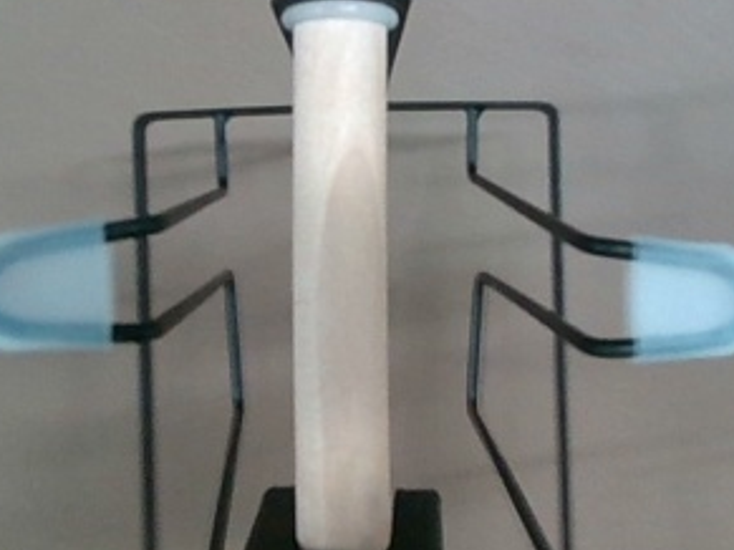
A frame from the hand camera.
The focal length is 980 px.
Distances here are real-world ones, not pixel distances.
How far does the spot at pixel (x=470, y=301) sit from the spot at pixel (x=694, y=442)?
about 10.8cm

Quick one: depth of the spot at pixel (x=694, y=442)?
about 39.6cm

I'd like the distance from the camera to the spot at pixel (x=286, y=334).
about 39.5cm

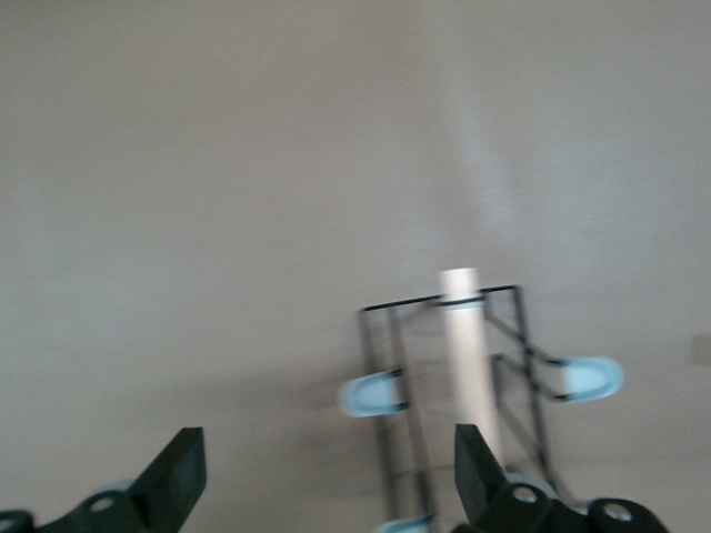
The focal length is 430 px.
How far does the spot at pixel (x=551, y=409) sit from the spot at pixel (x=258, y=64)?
about 39.3cm

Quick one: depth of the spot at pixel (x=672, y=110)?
about 34.5cm

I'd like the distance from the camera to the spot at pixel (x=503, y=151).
about 36.1cm

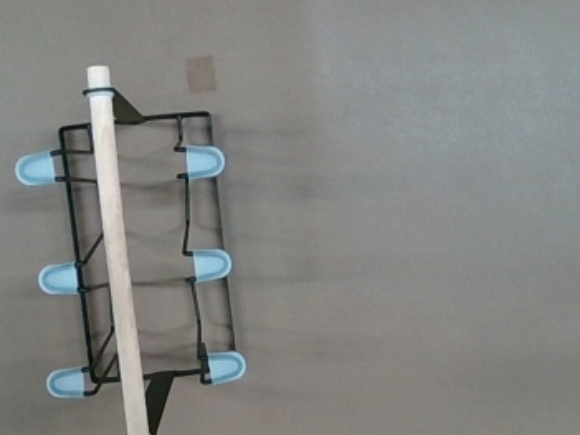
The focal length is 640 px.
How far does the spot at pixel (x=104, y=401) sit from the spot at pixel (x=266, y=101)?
about 30.3cm

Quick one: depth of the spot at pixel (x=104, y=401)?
about 55.7cm

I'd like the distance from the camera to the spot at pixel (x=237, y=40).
about 55.6cm

